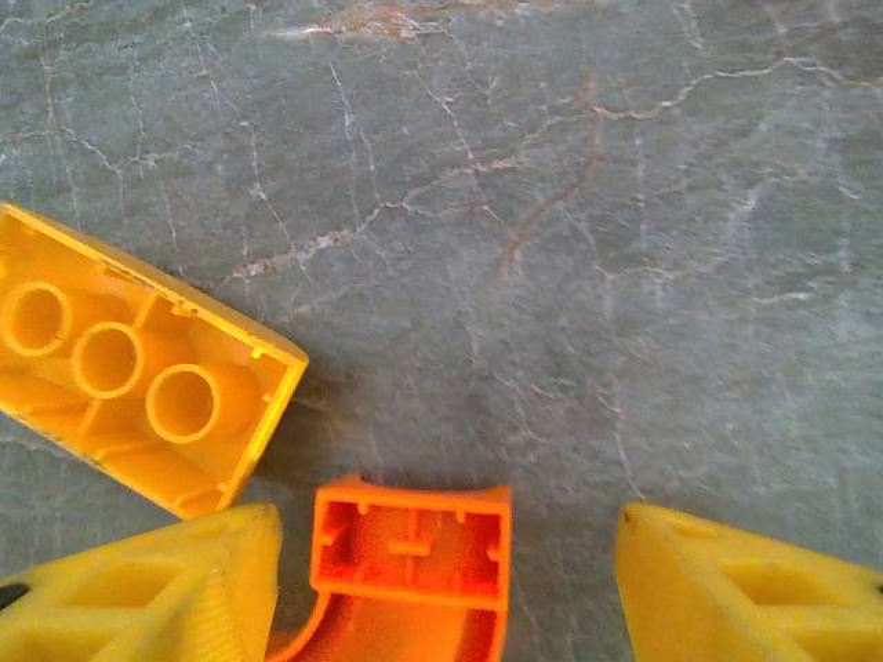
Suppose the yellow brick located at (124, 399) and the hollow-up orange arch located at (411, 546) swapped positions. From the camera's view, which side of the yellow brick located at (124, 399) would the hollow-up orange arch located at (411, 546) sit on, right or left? left
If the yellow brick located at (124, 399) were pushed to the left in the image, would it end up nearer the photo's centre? no
